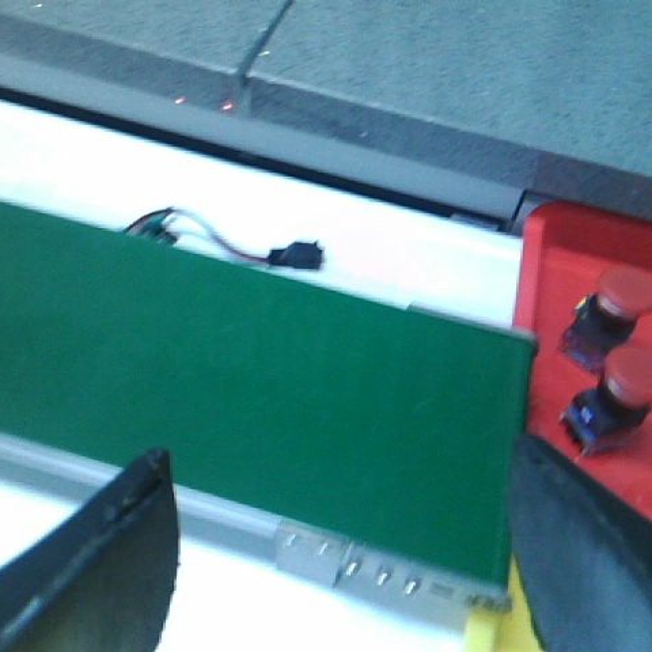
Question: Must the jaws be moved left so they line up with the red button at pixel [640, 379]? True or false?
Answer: False.

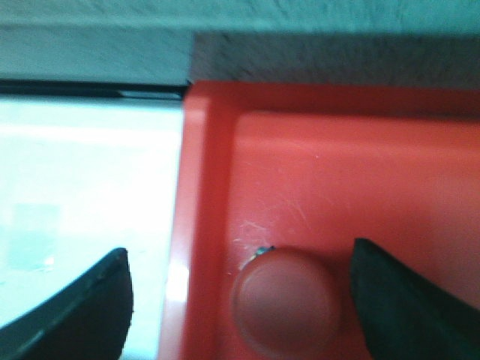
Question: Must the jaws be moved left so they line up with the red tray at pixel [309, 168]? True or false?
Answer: False.

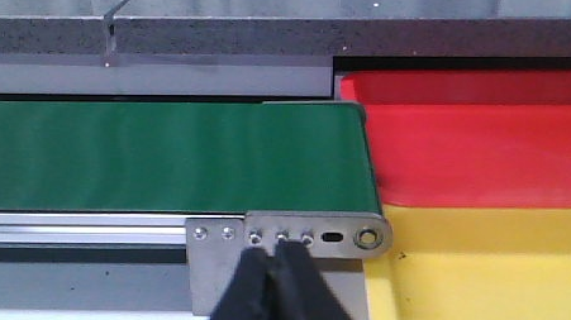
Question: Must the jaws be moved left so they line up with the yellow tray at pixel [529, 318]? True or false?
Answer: False.

